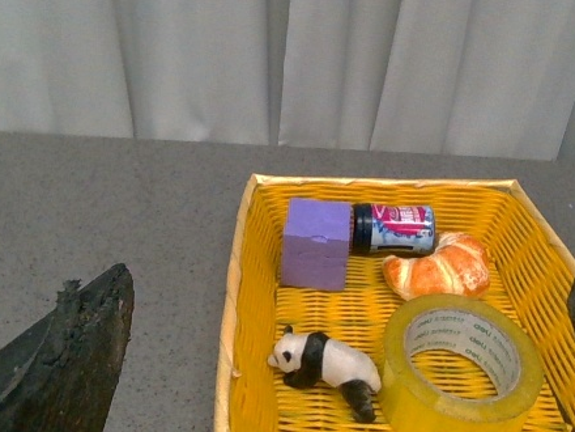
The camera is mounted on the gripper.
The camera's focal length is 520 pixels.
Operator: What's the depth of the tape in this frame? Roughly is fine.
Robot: About 33 centimetres
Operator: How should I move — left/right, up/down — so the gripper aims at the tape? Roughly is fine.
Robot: 8 centimetres right / 22 centimetres down
